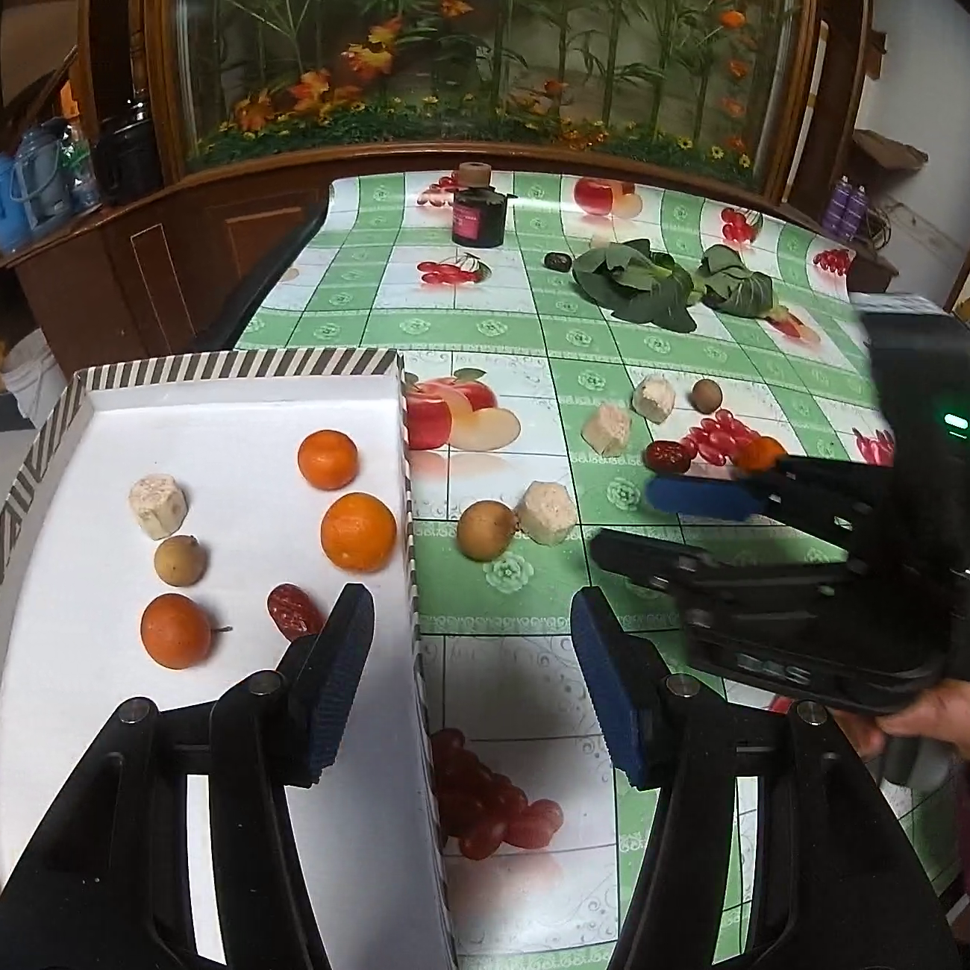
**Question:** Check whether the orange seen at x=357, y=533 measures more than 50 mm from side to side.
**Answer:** nope

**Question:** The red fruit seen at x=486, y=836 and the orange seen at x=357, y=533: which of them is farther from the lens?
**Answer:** orange

